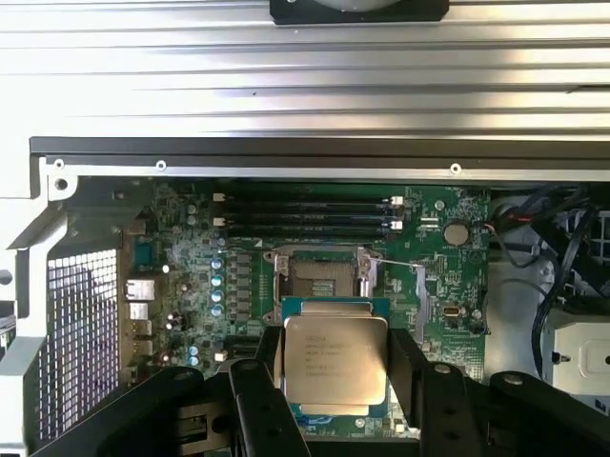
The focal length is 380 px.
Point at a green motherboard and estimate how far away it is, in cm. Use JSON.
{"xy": [211, 240], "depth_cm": 33.1}
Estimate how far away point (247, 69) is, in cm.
33.8
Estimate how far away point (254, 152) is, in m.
0.176
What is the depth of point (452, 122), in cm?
32.5
